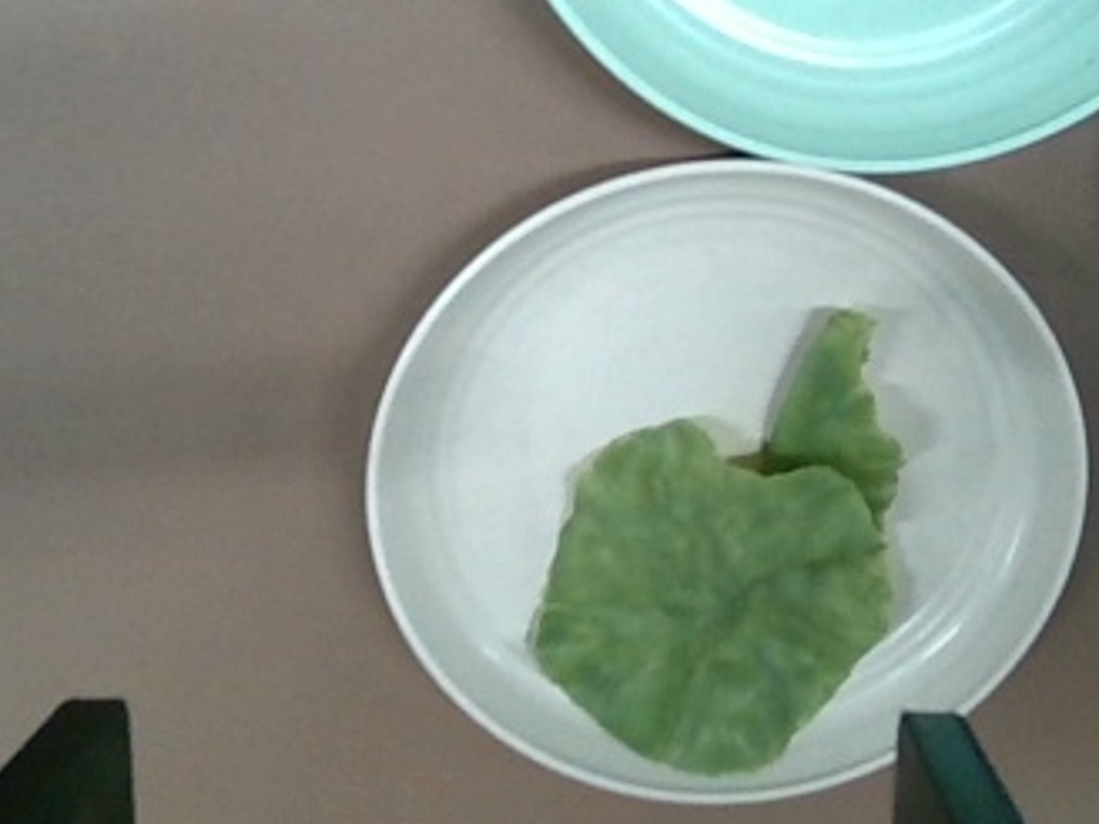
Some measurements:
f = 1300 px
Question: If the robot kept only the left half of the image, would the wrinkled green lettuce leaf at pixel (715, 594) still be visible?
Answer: no

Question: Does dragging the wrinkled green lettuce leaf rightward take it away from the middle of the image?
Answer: yes

